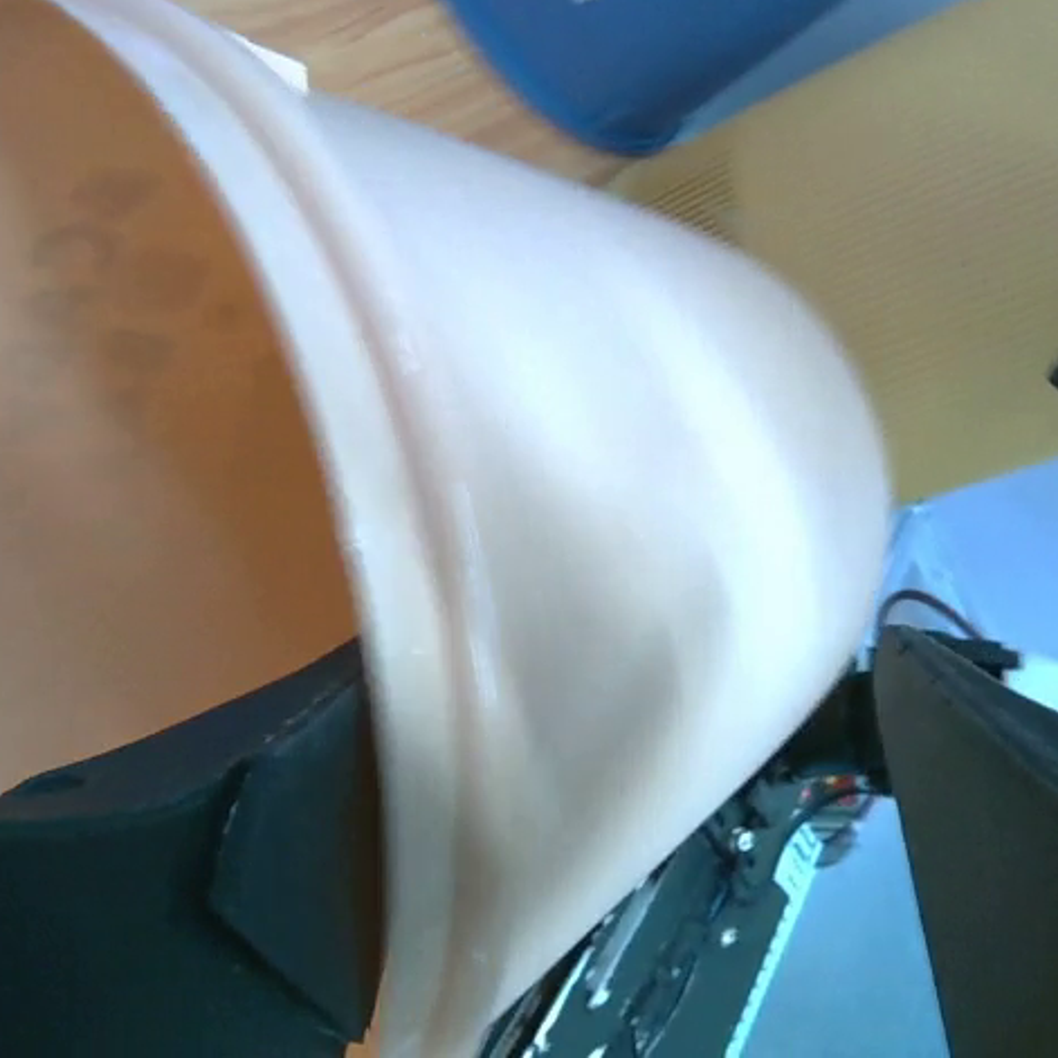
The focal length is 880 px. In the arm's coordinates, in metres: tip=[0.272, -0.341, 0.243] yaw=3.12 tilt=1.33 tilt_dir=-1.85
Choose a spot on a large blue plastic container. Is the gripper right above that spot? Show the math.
Large blue plastic container: pixel (616, 59)
Spot straight below the gripper: (190, 731)
Error right in the picture ≈ 0.127 m
Error up in the picture ≈ 0.368 m
Picture right, in the arm's axes = (cos(yaw), sin(yaw)) = (cos(3.12), sin(3.12)) = (-1.000, 0.022)
Picture up, in the arm's axes = (-sin(yaw), cos(yaw)) = (-0.022, -1.000)
Move = error right * picture right + error up * picture up = 0.127 * (-1.000, 0.022) + 0.368 * (-0.022, -1.000) = (-0.135, -0.365) m
New position = tip + move = (0.272, -0.341) + (-0.135, -0.365) = (0.137, -0.706) m
Distance to move = sqrt((-0.135)^2 + (-0.365)^2) = 0.389 m
Lined up (within 0.02 m)? 0.389 >= 0.02, so no
